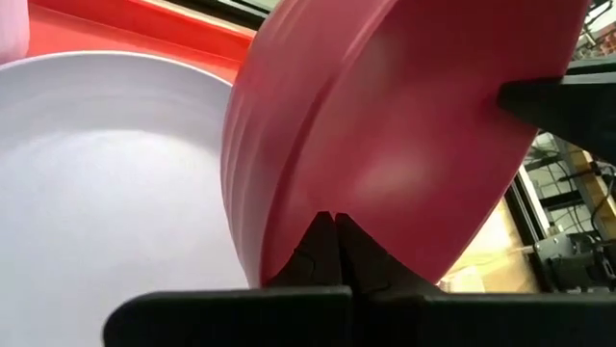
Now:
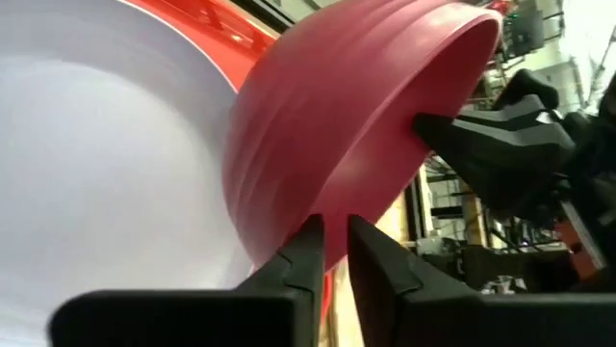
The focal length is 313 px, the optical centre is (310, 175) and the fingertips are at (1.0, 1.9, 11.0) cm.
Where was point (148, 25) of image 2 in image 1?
[157, 68]
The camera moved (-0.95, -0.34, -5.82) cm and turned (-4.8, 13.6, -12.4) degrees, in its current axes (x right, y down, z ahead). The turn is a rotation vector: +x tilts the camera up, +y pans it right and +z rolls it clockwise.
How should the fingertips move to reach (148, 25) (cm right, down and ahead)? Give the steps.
Match in image 1: (157, 68)
Lens distortion: small
Without the rotation = (157, 68) rotated by (4.8, -13.6, 12.4) degrees = (80, -28)
Parallax in x = 80 - 148 = -68 px
Pixels from centre = 80 - 310 = -230 px
Depth = (focal length * move right - pixels from centre * move ahead) / parallax = (313 * (-0.95) - (-230) * (-5.82)) / (-68) = (-297.35 - 1338.6) / (-68) = -1635.95 / (-68) = 24.1 cm
Right of the camera: about -12.6 cm
Down from the camera: about -11.7 cm
From the fingertips = (right, down, depth) - fingertips = (-12.6, -11.7, 24.1) - (1.0, 1.9, 11.0) = (-13.6, -13.6, 13.1) cm
Between the fingers? no
